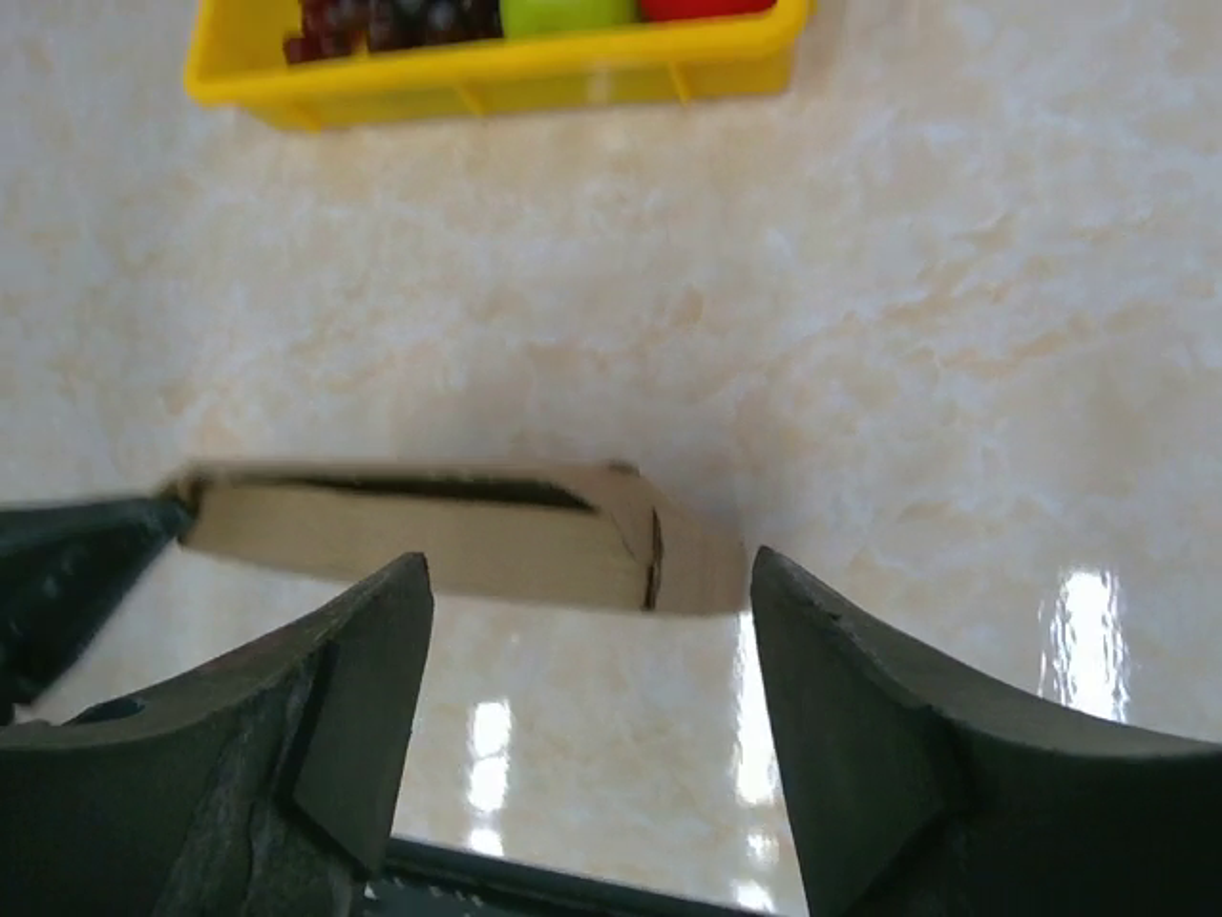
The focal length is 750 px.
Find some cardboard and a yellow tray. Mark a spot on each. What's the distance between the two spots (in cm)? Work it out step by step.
Cardboard: pixel (520, 533), depth ≈ 23.2 cm
Yellow tray: pixel (739, 56), depth ≈ 33.3 cm
Offset across the image ≈ 22.2 cm
Depth offset = 33.3 - 23.2 = 10.1 cm
Distance = sqrt(offset across the image^2 + depth offset^2) = sqrt(22.2^2 + 10.1^2) = 24.4 cm
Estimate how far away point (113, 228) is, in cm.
54.8
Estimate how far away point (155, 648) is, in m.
0.468
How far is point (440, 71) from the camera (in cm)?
38.3
